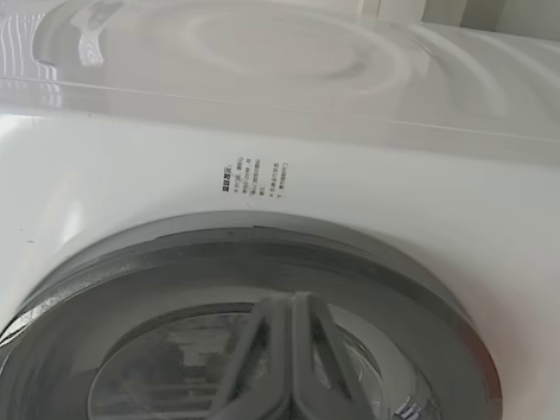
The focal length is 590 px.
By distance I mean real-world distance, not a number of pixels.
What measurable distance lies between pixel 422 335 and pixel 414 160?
13.9cm

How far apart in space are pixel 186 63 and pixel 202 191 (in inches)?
6.22

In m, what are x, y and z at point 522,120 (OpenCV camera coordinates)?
(0.212, -0.078, 0.525)

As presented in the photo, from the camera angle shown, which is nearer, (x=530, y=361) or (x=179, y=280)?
(x=179, y=280)

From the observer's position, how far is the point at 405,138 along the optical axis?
0.46 meters

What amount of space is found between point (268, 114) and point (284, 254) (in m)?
0.11

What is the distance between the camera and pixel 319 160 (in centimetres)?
44.0

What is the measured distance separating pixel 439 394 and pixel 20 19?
0.55 metres

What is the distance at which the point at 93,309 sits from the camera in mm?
444

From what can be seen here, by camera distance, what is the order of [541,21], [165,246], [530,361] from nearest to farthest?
[165,246] < [530,361] < [541,21]

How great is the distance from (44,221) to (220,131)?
15.9 cm

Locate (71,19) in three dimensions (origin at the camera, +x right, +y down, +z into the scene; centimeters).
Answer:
(-21.7, -19.6, 61.8)

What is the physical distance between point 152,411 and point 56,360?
14.0 cm

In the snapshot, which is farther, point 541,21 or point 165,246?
point 541,21

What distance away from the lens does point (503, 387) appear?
54.3cm

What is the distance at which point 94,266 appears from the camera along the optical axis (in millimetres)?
429

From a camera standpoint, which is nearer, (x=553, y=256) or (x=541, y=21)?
(x=553, y=256)

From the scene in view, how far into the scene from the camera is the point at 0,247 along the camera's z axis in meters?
0.47

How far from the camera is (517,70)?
69.4 centimetres

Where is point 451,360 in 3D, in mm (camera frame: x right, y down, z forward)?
(140, 124, 474)

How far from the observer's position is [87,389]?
522 mm

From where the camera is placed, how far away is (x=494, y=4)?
3.893ft

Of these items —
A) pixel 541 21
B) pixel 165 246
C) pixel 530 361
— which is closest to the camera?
pixel 165 246
